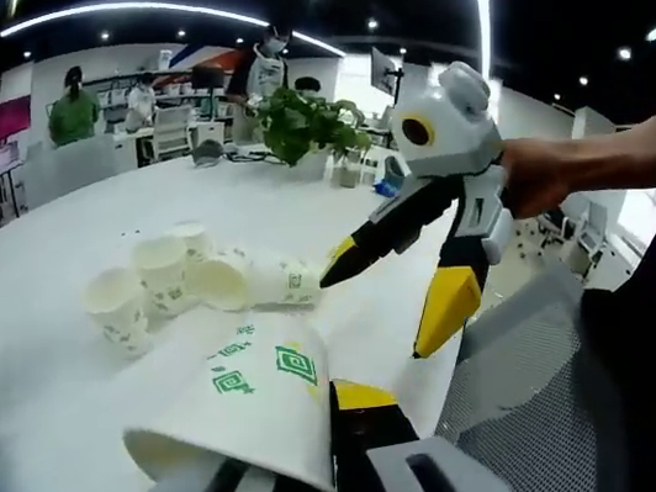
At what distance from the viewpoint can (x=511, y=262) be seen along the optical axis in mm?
2533

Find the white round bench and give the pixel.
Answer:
[57, 393]

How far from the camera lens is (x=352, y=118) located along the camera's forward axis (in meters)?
0.777

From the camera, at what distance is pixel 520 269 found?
95.14 inches

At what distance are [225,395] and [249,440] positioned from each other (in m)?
0.018

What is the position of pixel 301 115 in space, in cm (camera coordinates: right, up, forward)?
(-7.7, 39.2, 71.3)

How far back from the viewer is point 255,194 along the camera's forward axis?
691 millimetres

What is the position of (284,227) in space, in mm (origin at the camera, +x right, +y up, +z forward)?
(-91, 39, 540)

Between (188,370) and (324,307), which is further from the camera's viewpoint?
(324,307)

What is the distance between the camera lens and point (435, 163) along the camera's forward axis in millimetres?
182

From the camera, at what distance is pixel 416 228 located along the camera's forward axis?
221mm

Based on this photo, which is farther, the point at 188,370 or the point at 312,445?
the point at 188,370

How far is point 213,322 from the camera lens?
294 mm

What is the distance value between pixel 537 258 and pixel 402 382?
375.9 cm

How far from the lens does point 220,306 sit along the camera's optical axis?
31.4cm

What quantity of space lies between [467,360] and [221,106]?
528.8cm

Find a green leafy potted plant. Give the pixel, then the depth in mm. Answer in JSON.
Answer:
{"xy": [305, 122], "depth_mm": 710}

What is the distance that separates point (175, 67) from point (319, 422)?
5809 millimetres

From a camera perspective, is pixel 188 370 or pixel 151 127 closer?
pixel 188 370
